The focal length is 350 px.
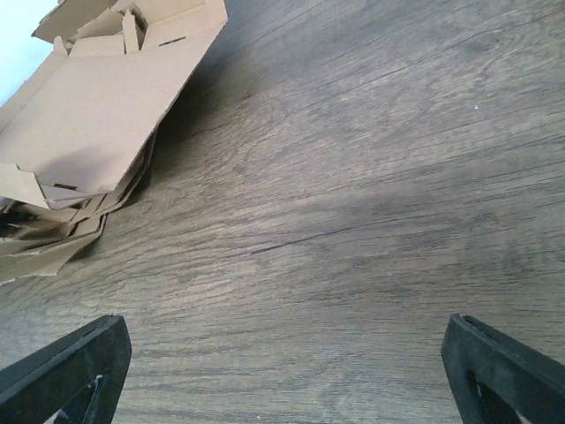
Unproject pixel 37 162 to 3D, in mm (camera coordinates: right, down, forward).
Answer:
(-263, -54, 369)

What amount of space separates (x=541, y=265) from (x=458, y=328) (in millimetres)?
93

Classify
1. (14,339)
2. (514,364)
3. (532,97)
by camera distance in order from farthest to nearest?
(14,339), (532,97), (514,364)

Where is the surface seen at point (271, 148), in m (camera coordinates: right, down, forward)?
(-0.007, -0.050, 0.276)

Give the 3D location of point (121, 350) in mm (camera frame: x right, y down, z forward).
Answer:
(-45, 39, 97)

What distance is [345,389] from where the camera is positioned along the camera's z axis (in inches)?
6.94

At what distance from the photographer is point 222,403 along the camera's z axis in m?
0.210

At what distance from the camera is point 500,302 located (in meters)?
0.155

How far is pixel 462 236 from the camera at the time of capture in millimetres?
175

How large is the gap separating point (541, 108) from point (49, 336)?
0.438 m

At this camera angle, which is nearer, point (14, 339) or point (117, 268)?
point (117, 268)

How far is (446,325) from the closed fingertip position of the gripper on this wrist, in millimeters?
105

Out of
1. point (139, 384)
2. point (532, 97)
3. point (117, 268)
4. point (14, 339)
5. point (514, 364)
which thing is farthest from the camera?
point (14, 339)

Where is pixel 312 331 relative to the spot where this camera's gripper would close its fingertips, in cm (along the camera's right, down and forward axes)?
(1.6, 3.4, 10.3)

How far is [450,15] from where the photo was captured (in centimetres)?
23.3

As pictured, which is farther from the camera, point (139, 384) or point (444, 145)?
point (139, 384)

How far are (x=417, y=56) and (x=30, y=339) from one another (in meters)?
0.446

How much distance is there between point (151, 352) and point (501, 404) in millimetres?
241

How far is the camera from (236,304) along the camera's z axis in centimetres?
23.4

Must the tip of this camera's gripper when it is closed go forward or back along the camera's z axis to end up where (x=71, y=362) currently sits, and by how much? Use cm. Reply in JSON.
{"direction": "back", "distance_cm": 2.2}

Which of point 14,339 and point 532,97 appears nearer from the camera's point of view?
point 532,97

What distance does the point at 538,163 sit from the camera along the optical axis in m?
0.169

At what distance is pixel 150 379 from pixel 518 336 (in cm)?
23.2

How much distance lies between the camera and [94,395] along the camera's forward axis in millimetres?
83

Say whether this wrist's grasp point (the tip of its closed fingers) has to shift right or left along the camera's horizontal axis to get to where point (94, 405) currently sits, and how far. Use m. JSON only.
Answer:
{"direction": "left", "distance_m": 0.047}

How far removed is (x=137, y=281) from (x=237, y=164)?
13.5 centimetres

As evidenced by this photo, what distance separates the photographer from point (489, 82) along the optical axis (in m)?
0.199
